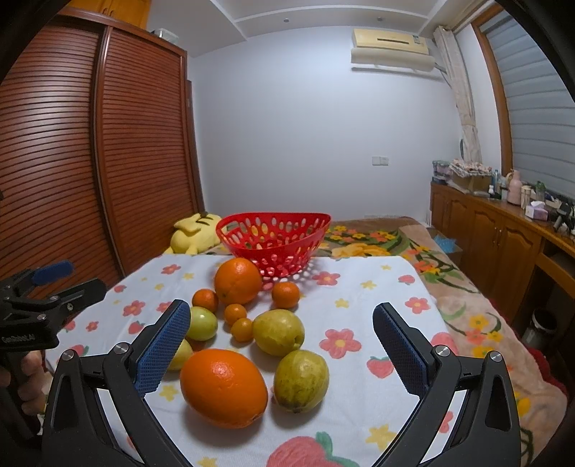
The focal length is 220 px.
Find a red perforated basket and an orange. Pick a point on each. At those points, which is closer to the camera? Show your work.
Red perforated basket: pixel (278, 231), depth ~ 56.5 cm
Orange: pixel (222, 385), depth ~ 14.6 cm
Comparison: 14.6 < 56.5
Answer: orange
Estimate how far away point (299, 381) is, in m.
0.165
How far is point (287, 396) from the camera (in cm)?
16.0
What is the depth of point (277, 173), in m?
2.213
